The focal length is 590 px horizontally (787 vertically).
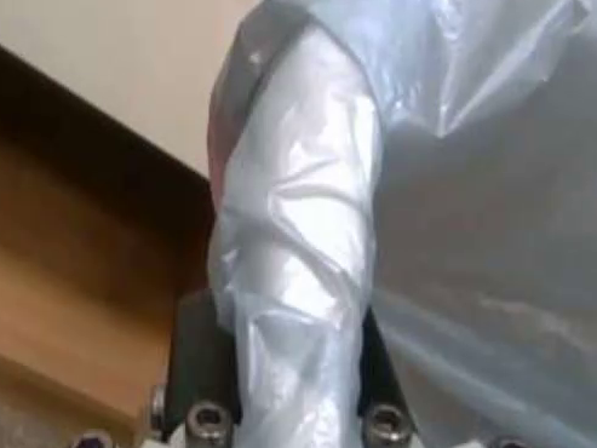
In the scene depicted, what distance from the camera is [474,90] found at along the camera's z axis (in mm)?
157

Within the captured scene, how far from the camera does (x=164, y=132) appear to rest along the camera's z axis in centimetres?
35.2

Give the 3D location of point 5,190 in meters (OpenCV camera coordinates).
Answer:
(-0.297, -0.027, 0.565)

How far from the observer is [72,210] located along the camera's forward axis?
2.000ft

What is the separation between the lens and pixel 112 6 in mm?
310

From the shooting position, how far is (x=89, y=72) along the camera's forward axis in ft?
1.064

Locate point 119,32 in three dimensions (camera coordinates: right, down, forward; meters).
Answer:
(-0.098, -0.079, 0.317)

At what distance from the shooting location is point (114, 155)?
70.0cm

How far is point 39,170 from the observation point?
61.1 cm

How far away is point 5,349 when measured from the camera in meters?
0.473

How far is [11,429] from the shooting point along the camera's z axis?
0.503 metres
